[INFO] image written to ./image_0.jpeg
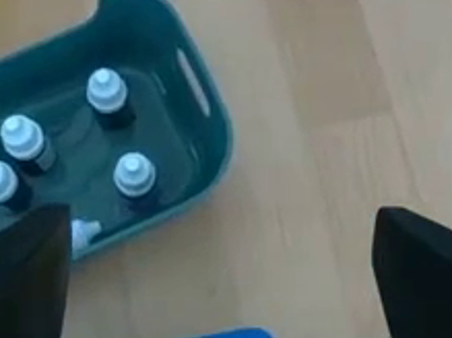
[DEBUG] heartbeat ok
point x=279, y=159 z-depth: 12.9 in
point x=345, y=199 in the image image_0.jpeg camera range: 12.8 in
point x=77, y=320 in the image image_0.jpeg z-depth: 12.0 in
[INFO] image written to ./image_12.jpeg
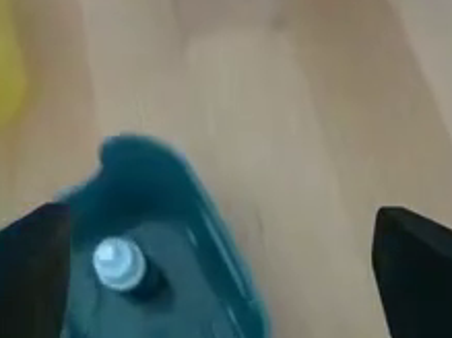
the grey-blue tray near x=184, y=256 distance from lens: 10.7 in
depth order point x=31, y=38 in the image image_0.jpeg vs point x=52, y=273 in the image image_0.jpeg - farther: point x=31, y=38 in the image image_0.jpeg
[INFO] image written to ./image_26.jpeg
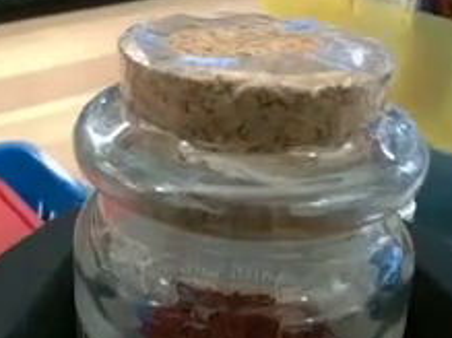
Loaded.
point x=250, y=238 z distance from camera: 2.6 in
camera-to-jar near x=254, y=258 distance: 2.6 in
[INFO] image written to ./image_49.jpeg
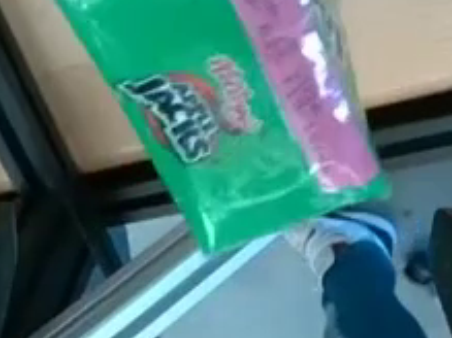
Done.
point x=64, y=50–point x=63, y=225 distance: 2.7 in
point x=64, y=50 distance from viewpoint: 10.0 in
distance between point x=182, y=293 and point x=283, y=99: 5.0 in
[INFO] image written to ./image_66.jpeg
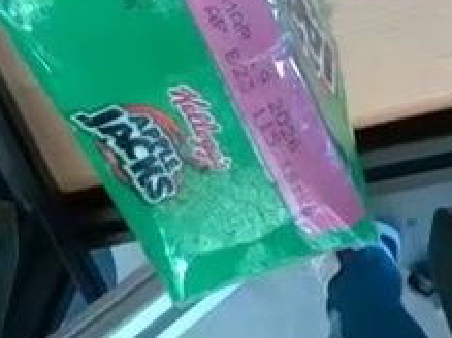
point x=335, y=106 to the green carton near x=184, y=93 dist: 1.5 in
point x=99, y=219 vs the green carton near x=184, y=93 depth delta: 6.6 in
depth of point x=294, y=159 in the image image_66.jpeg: 4.3 in
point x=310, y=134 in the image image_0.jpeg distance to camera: 13.0 in
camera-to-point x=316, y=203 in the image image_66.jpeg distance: 4.5 in
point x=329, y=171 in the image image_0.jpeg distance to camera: 12.9 in
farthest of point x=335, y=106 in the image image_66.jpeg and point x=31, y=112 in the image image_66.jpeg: point x=31, y=112 in the image image_66.jpeg
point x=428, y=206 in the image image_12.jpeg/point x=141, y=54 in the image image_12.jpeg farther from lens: point x=141, y=54 in the image image_12.jpeg
